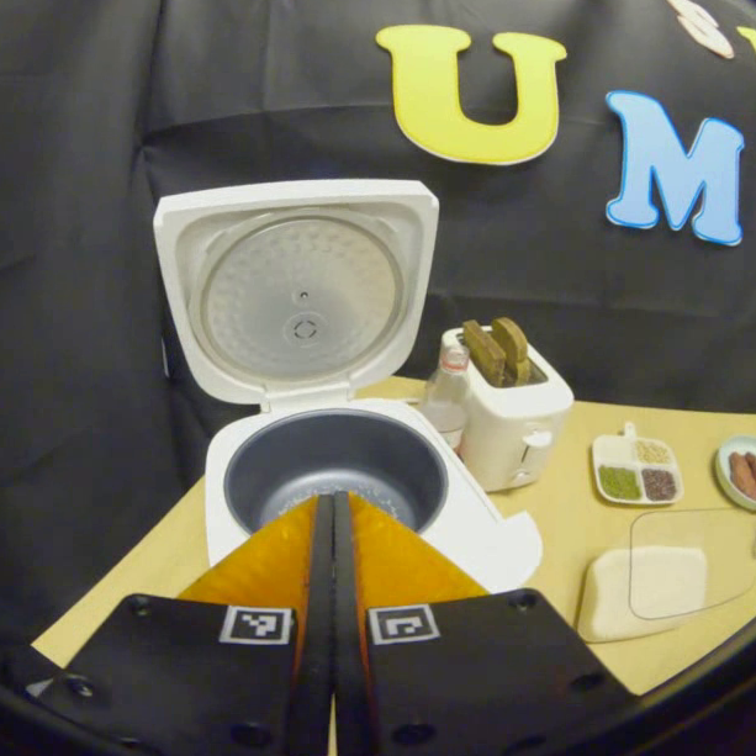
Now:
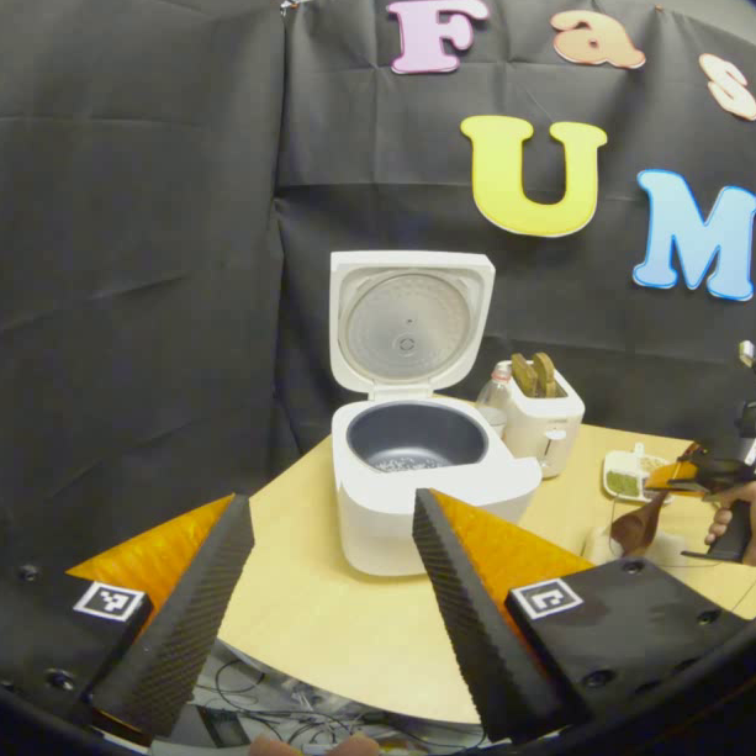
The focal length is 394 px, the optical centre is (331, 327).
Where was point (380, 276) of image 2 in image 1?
[244, 226]
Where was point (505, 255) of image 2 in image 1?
[443, 191]
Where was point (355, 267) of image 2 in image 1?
[200, 214]
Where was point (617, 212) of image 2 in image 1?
[583, 137]
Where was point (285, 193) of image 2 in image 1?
[155, 139]
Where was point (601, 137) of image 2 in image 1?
[558, 50]
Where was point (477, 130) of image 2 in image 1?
[398, 40]
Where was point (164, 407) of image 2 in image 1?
[33, 429]
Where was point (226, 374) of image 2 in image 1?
[102, 374]
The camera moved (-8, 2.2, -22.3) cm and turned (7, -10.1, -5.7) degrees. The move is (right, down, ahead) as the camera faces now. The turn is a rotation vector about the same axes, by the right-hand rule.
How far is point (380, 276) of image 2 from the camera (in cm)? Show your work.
In image 1: (244, 226)
Lens distortion: too large to triangulate
Depth by eye ≈ 55.4 cm
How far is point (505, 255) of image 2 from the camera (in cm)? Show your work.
In image 1: (443, 191)
Lens distortion: too large to triangulate
Depth by eye ≈ 87.2 cm
